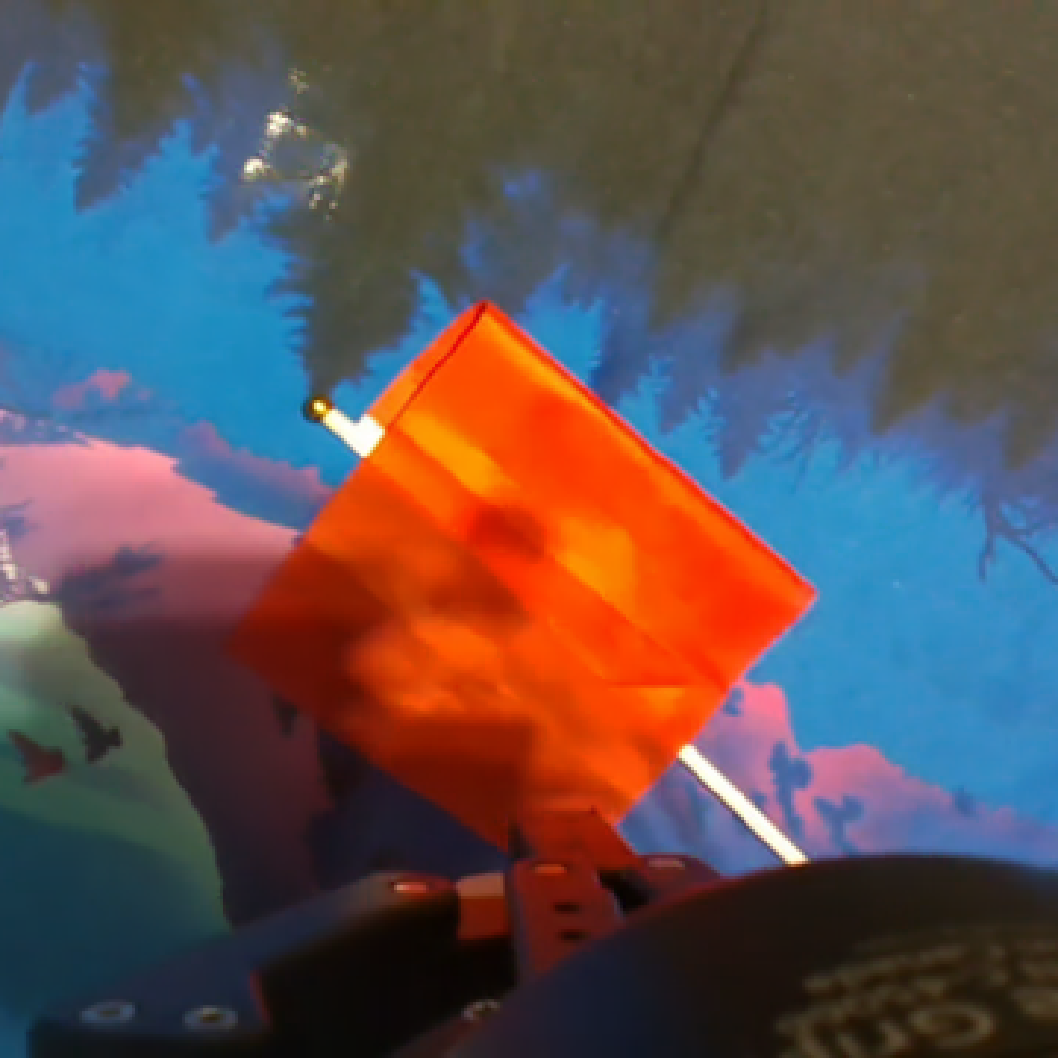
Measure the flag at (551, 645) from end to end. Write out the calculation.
True span ≈ 14.2 cm
Edge pixels: (354, 471), (676, 755)
Span in the image = √((676 − 354)² + (755 − 471)²) = 429 px
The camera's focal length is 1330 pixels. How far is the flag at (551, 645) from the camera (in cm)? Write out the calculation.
Distance = focal length × true span ÷ span in the image = 1330 × 14.2 ÷ 429 = 44.0 cm
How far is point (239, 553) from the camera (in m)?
0.42
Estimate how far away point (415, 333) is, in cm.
41.1
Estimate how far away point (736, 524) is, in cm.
42.8
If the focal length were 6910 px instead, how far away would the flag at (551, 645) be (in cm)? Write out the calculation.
Distance = focal length × true span ÷ span in the image = 6910 × 14.2 ÷ 429 = 228.7 cm
